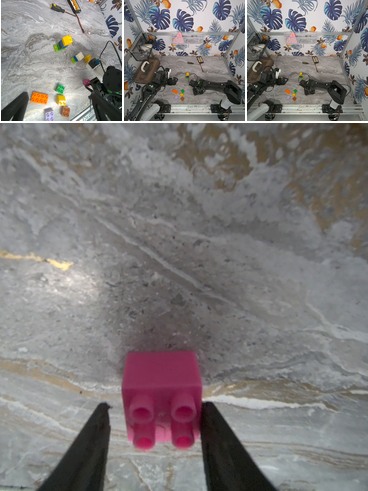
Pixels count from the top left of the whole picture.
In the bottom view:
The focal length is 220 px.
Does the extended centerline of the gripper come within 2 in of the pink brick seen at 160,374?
yes

